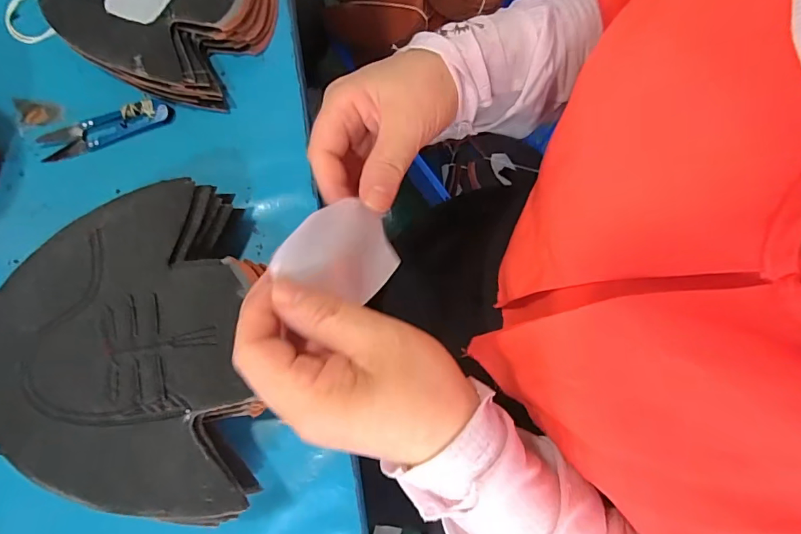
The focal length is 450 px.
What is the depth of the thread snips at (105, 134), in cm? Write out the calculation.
Opposite edges: (42, 159), (173, 112)
Physical size ~ 11.2 cm
Size in pixels = sqrt((173 - 42)**2 + (159 - 112)**2) = 139 px
Distance = focal length * physical size / size in pixels = 450 * 11.2 / 139 = 36.3 cm
